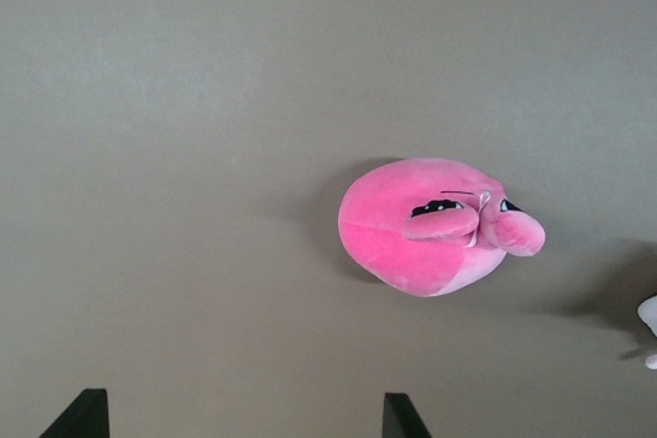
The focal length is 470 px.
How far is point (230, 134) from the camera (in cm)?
57.2
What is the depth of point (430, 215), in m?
0.41
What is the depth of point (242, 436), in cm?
65.8
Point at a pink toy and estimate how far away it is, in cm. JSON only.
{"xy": [428, 223], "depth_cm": 40.4}
